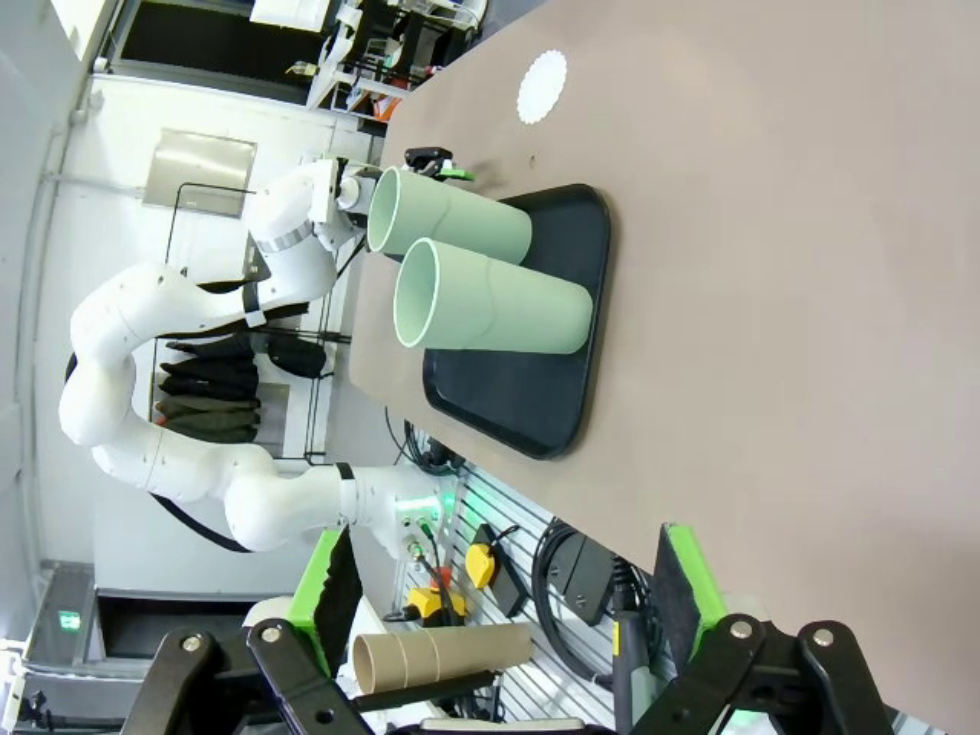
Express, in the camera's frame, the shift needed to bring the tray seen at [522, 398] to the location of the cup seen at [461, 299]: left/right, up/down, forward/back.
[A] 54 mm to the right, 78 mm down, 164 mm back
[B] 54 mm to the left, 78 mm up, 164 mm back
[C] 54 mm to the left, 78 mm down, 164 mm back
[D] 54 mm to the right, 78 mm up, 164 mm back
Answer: [B] 54 mm to the left, 78 mm up, 164 mm back
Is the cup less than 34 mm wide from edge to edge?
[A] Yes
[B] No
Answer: [B] No
